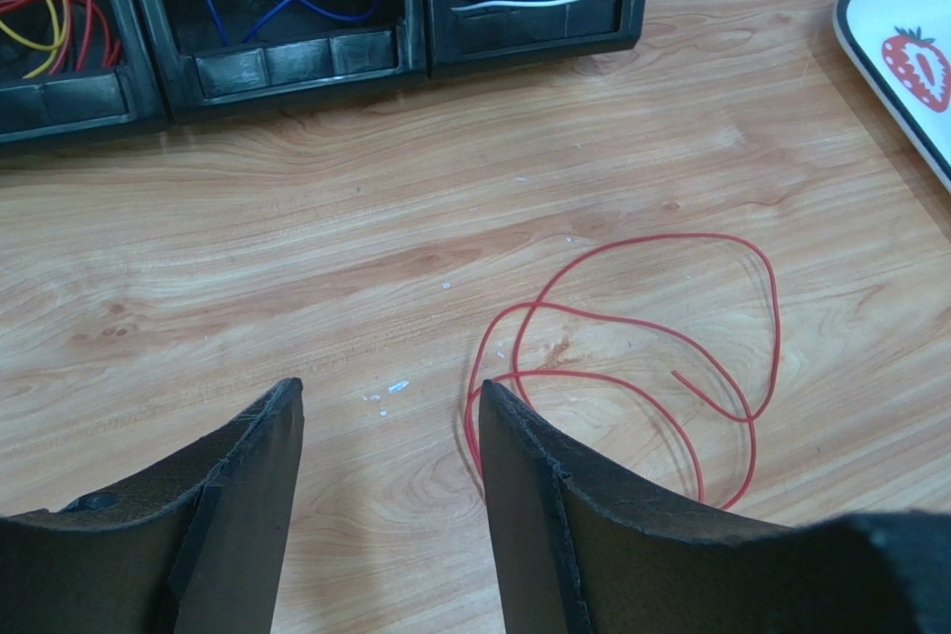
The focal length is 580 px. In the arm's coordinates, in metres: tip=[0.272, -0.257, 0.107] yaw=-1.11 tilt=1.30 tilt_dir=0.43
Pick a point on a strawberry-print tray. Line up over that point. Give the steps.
Strawberry-print tray: at (896, 32)
Where the gripper would land: (363, 467)
Gap right in the picture: about 0.331 m
Gap up in the picture: about 0.284 m
Picture right, in the arm's axes = (cos(yaw), sin(yaw)) = (cos(-1.11), sin(-1.11)) = (0.445, -0.896)
Picture up, in the arm's axes = (-sin(yaw), cos(yaw)) = (0.896, 0.445)
Move = gap right * picture right + gap up * picture up = 0.331 * (0.445, -0.896) + 0.284 * (0.896, 0.445) = (0.402, -0.170) m
Target = tip + move = (0.272, -0.257) + (0.402, -0.170) = (0.674, -0.427) m
Distance to move = sqrt(0.402^2 + (-0.170)^2) = 0.436 m
Lined up to begin with (within 0.02 m)? 0.436 >= 0.02, so no
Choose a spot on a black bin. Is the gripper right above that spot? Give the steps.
Black bin: at (283, 52)
Where the gripper would land: (363, 467)
Gap right in the picture: about -0.046 m
Gap up in the picture: about 0.169 m
Picture right, in the arm's axes = (cos(yaw), sin(yaw)) = (cos(-1.11), sin(-1.11)) = (0.445, -0.896)
Picture up, in the arm's axes = (-sin(yaw), cos(yaw)) = (0.896, 0.445)
Move = gap right * picture right + gap up * picture up = -0.046 * (0.445, -0.896) + 0.169 * (0.896, 0.445) = (0.131, 0.116) m
Target = tip + move = (0.272, -0.257) + (0.131, 0.116) = (0.403, -0.141) m
Distance to move = sqrt(0.131^2 + 0.116^2) = 0.175 m
Lined up (within 0.02 m)? 0.175 >= 0.02, so no
